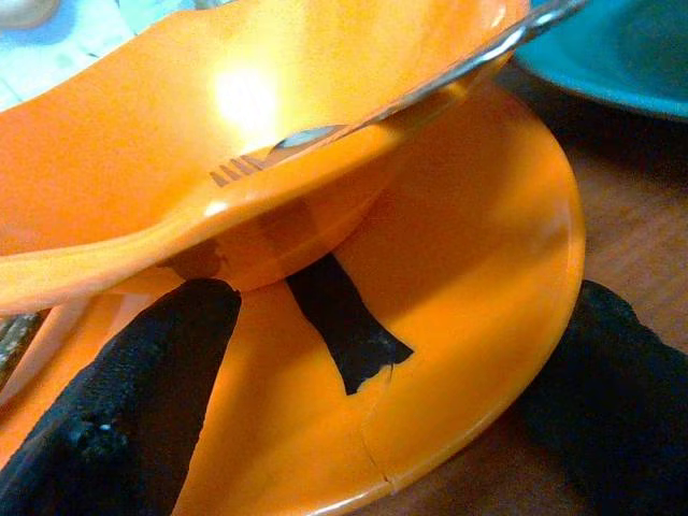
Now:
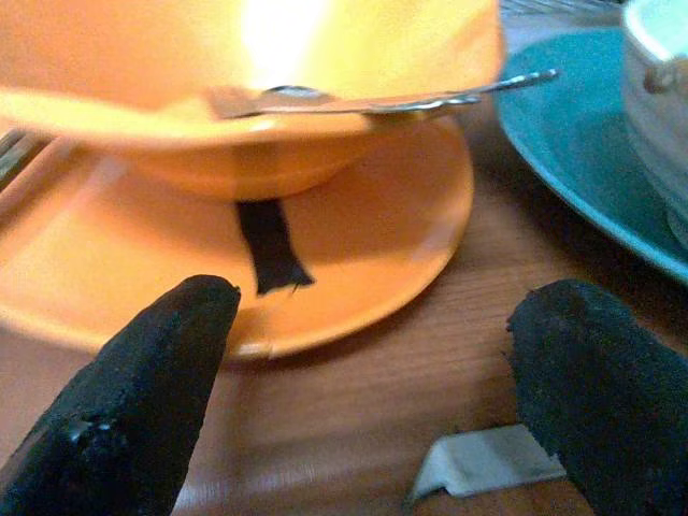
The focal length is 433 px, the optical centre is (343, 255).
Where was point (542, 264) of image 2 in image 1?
[671, 211]
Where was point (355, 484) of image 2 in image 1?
out of view
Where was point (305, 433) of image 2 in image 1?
out of view
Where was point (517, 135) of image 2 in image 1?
[563, 71]
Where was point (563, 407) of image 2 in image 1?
on the gripper
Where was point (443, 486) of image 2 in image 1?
out of view
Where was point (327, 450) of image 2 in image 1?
out of view
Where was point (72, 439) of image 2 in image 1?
on the gripper
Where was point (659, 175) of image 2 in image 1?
out of view
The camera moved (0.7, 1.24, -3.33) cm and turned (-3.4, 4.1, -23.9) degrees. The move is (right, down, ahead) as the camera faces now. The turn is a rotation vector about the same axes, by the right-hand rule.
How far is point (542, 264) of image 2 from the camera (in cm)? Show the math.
Same point in image 1: (671, 211)
Lens distortion: small
With the camera's turn undone = (671, 211) rotated by (3.4, -4.1, 23.9) degrees = (620, 313)
Parallax in x = 620 - 542 = 78 px
Pixels from centre = 620 - 343 = 277 px
Depth = (focal length × move right - pixels from centre × move ahead) / parallax = (433 × 0.7 - 277 × (-3.33)) / 78 = (303.1 - (-922.41)) / 78 = 1225.51 / 78 = 15.7 cm
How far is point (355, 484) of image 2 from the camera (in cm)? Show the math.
Same point in image 1: out of view, so can't triangulate
Depth ≈ 10.2 cm
